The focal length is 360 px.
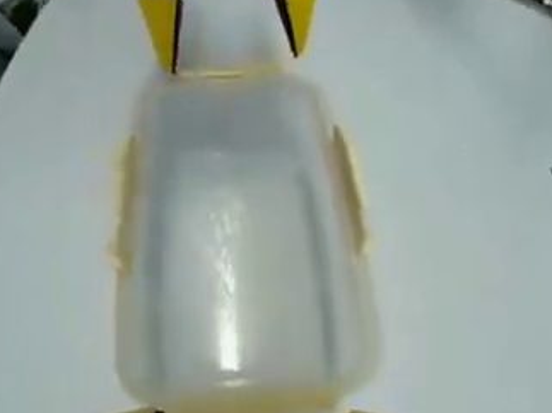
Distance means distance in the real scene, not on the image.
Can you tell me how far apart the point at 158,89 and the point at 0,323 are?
0.220m

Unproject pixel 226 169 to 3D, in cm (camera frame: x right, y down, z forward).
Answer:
(-3.4, -2.6, 25.1)

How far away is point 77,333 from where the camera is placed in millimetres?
184

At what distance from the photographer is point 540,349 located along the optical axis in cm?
21.4

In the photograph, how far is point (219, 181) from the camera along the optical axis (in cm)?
24.5

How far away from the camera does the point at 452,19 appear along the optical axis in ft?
1.426

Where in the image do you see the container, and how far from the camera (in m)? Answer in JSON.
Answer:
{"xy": [234, 243], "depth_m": 0.225}

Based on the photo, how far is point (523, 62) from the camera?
1.388 ft

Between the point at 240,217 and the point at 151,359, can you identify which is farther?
the point at 240,217

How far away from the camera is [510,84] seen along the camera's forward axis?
1.233 ft

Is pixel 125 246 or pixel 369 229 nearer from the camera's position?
pixel 125 246

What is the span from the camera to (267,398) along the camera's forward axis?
181 millimetres

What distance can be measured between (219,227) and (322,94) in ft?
0.499

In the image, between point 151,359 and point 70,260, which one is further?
point 70,260

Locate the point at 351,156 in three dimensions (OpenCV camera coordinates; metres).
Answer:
(0.057, -0.039, 0.271)

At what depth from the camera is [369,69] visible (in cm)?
33.0

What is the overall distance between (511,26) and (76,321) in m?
0.749

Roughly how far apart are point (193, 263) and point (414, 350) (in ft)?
0.492
